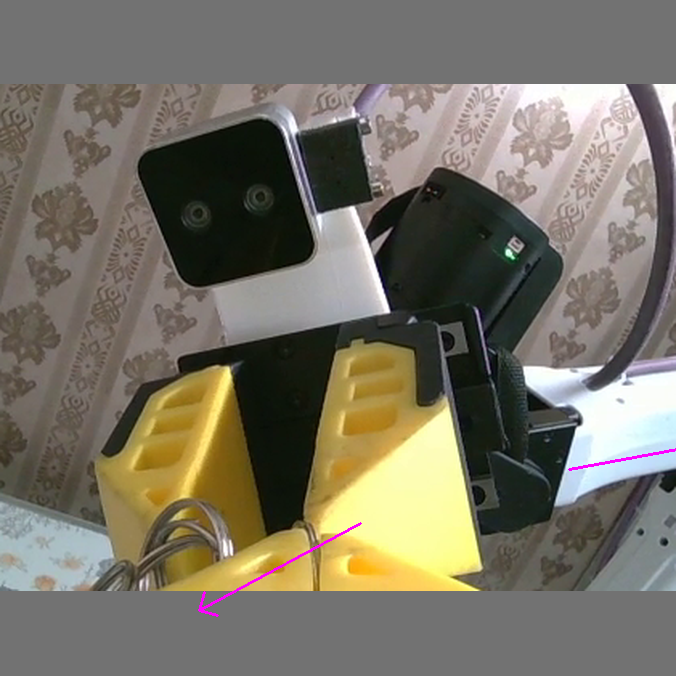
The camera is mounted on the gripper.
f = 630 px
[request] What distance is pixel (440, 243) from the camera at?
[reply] I'd say 0.241 m.
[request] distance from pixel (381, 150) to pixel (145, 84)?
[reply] 0.243 m
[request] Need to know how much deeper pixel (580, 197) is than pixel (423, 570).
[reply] My estimate is 0.602 m.
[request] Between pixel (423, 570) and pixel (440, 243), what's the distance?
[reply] Just about 0.177 m.
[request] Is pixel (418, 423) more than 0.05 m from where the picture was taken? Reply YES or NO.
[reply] YES.
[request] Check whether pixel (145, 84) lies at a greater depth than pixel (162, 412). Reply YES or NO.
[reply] YES.
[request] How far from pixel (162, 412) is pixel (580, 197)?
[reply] They're about 0.636 m apart.
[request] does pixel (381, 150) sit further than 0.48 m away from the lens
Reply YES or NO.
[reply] YES.
